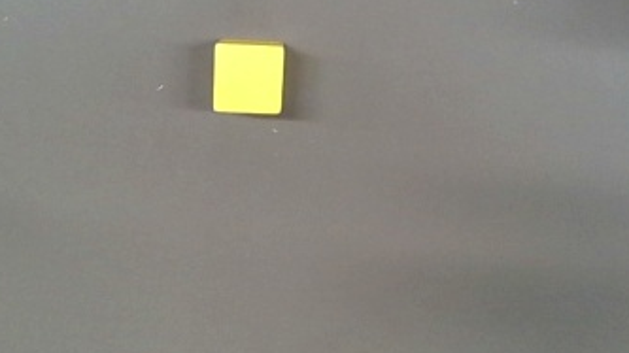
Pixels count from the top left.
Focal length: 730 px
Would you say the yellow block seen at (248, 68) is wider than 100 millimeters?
no

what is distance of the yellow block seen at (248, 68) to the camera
around 52.5 centimeters

